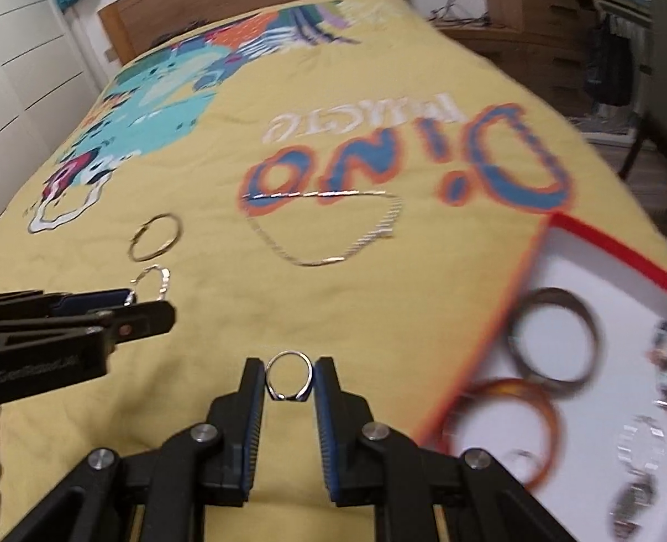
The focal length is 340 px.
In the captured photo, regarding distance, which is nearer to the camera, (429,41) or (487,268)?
(487,268)

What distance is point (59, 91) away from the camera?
3.851 ft

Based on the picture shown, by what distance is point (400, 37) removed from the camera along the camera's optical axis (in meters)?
0.785

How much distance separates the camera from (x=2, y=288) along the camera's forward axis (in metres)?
0.352

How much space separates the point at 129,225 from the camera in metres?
0.360

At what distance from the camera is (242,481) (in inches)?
2.60

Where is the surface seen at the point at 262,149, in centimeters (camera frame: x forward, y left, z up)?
(40.7, 8.7, 15.6)

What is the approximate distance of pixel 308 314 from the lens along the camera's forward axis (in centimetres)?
24.0

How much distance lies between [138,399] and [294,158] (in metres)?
0.299

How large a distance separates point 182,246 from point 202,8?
164.6 cm

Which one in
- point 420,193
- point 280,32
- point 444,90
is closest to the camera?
point 420,193

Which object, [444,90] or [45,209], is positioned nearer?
[444,90]

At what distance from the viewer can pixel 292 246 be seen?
28.5cm

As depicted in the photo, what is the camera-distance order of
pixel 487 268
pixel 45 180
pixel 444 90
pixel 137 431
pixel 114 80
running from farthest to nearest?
pixel 114 80 → pixel 45 180 → pixel 444 90 → pixel 487 268 → pixel 137 431

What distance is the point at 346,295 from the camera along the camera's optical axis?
0.802ft

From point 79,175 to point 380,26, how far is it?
983 millimetres

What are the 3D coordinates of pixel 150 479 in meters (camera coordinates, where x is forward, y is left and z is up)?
(0.057, 0.039, -0.046)

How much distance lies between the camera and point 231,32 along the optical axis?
3.469ft

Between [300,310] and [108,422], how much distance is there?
17.4cm

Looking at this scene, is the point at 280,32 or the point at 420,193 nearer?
the point at 420,193

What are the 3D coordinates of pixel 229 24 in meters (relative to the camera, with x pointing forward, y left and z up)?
(1.089, 0.393, 1.036)

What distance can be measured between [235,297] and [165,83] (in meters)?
1.018

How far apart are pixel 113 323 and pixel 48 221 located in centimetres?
53.2
